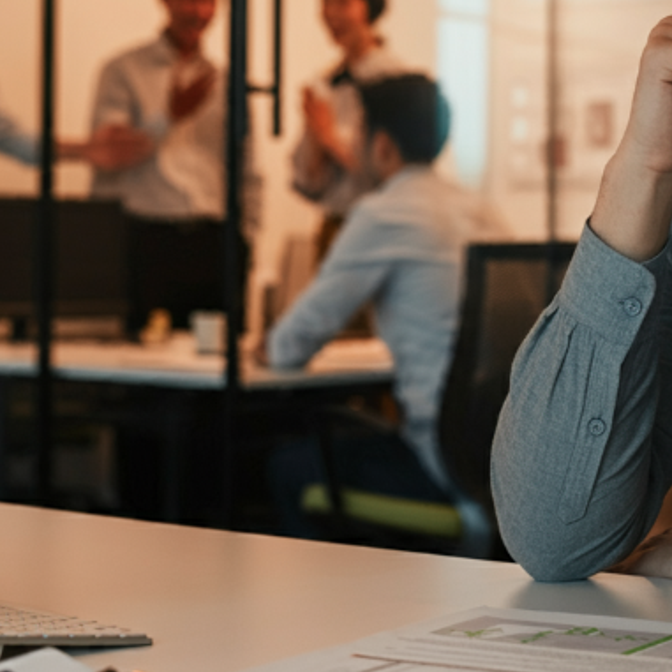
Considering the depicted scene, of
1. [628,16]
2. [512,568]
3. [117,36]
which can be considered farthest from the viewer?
[117,36]

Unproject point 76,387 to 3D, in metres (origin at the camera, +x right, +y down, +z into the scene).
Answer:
(-0.69, 0.14, 4.32)

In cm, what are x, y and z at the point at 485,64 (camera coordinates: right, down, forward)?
(34, -61, 362)

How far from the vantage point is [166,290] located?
13.5 feet

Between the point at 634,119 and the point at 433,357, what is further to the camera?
the point at 433,357

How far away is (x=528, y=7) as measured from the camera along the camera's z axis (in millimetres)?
3569

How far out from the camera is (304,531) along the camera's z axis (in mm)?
3899

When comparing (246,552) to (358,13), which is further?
(358,13)

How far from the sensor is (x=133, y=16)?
4222mm

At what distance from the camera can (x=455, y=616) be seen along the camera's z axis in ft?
3.96

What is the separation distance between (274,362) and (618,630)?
9.14ft

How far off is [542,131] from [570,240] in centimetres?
25

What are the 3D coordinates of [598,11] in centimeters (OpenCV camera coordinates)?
(57, -70, 349)

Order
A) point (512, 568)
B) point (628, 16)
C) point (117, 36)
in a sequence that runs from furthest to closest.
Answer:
point (117, 36)
point (628, 16)
point (512, 568)

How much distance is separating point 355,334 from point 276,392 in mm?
280

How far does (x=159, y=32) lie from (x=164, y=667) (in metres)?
3.29

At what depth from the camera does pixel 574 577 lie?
56.4 inches

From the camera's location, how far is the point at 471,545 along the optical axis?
370 centimetres

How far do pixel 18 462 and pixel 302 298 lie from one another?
3.55 feet

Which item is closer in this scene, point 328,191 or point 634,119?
point 634,119

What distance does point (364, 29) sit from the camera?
3.79 m

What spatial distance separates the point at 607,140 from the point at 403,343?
66 cm

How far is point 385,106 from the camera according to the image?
12.3 feet
